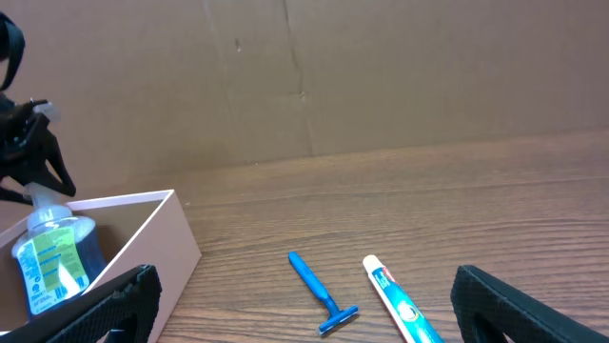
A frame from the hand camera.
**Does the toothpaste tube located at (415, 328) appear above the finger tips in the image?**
No.

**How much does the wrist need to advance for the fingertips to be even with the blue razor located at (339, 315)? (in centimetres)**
Around 13.0 centimetres to go.

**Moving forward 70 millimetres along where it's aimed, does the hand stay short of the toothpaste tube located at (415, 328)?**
Yes

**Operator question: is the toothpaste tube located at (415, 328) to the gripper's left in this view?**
No

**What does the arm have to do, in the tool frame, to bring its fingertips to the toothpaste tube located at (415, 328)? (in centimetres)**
You'd move 9.2 centimetres right, 15.0 centimetres down and 10.3 centimetres forward.

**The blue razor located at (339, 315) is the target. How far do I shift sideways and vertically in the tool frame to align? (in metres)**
In the gripper frame, pointing the fingers straight at the blue razor located at (339, 315) calls for a shift of 0.034 metres right and 0.168 metres down.

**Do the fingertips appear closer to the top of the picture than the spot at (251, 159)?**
No.

